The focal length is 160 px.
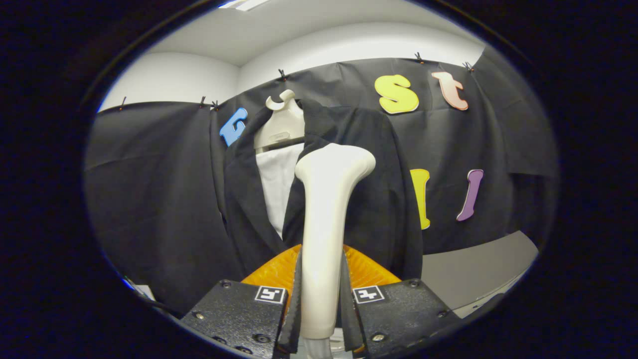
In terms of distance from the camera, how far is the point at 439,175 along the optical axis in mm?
565

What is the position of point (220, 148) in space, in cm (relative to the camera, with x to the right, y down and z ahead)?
(-69.6, -25.4, 89.5)

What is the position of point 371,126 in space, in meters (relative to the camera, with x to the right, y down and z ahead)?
(0.081, -0.108, 0.249)

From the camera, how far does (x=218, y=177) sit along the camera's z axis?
2.889 ft

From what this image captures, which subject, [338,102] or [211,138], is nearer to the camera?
[338,102]

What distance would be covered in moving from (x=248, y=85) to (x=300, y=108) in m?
1.136

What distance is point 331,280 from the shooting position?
0.092m

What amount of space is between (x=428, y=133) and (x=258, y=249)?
30.34 inches

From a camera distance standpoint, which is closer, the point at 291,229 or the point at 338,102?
the point at 291,229

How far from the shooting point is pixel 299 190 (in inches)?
9.50

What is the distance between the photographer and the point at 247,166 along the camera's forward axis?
29.3 centimetres

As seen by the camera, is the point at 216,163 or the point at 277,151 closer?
the point at 277,151

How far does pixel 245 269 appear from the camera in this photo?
33.0cm

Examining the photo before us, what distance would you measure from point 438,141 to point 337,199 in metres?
0.684

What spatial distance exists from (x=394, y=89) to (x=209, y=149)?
1174 millimetres

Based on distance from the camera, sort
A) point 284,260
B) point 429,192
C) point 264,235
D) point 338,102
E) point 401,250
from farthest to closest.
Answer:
point 338,102 → point 429,192 → point 264,235 → point 401,250 → point 284,260

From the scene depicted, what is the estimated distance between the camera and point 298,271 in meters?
0.093

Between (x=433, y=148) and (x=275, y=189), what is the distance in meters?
0.653

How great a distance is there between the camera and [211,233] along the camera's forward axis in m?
0.767

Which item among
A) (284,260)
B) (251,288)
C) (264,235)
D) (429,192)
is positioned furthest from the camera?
(429,192)

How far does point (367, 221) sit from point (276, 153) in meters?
0.207

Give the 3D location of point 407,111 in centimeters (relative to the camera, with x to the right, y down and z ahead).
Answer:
(37.5, -35.6, 57.7)

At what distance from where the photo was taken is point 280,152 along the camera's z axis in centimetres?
28.2
